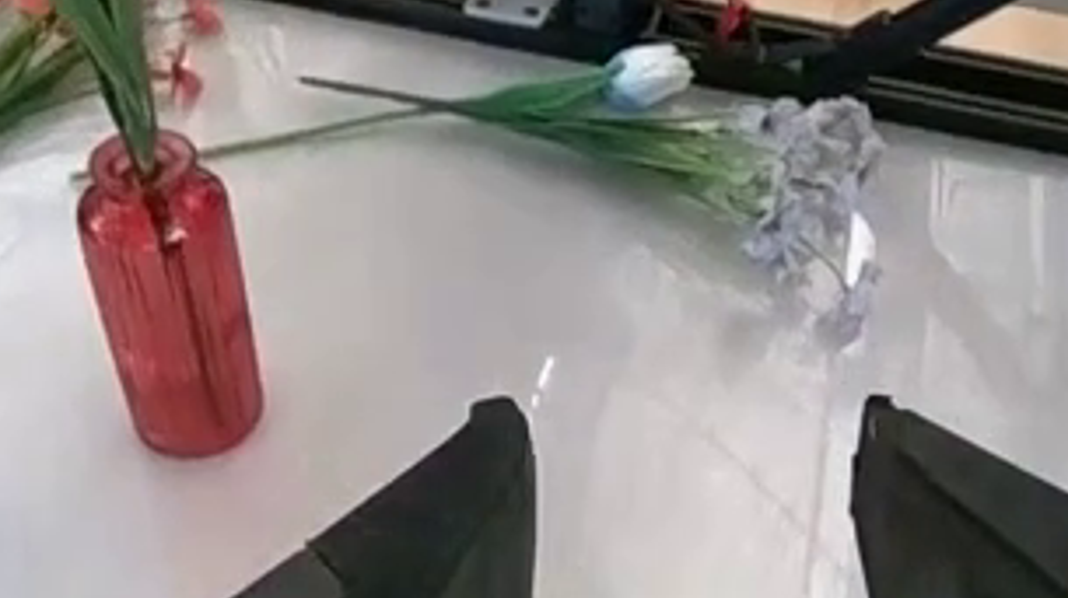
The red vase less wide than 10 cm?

yes

